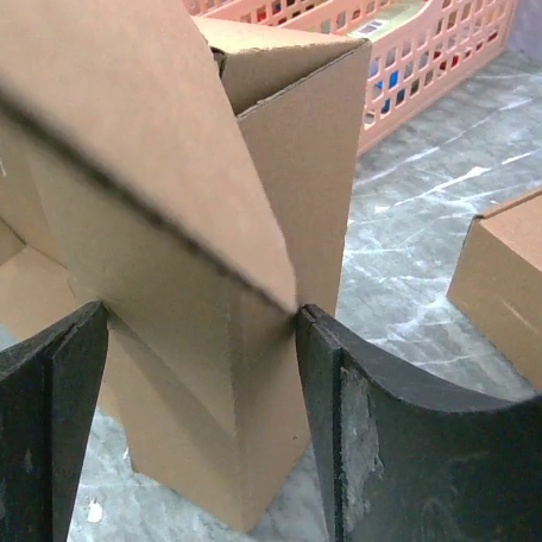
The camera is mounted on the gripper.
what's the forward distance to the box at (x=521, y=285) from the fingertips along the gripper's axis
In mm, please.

About 44 mm.

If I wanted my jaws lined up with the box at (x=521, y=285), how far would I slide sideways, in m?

Right: 0.144 m.

